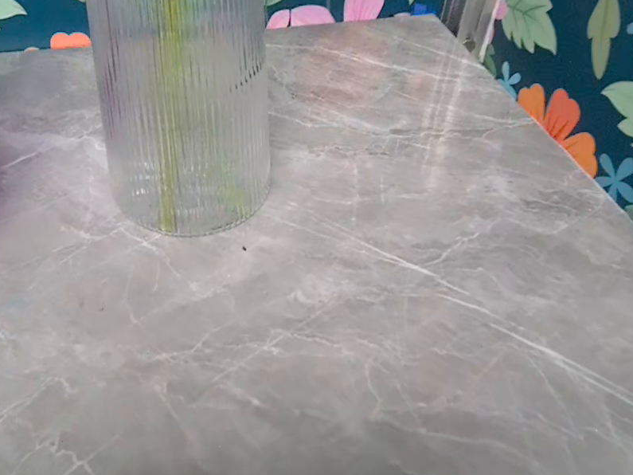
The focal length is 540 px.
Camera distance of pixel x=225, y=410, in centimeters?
approx. 20.7 centimeters
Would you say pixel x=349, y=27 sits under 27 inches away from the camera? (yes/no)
yes
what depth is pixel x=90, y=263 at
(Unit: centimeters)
approx. 24.9 centimeters
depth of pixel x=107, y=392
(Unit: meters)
approx. 0.205 meters
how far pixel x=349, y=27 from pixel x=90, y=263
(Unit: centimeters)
approx. 29.8 centimeters
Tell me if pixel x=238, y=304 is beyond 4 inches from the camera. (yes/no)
yes
